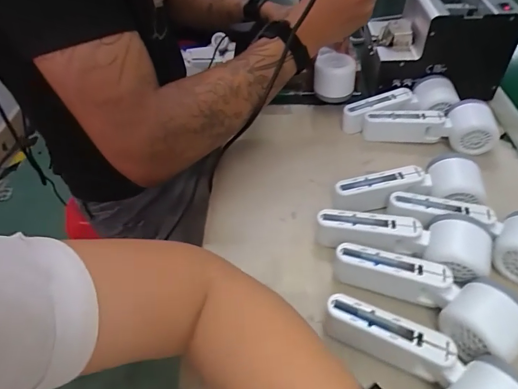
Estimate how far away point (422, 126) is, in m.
0.489
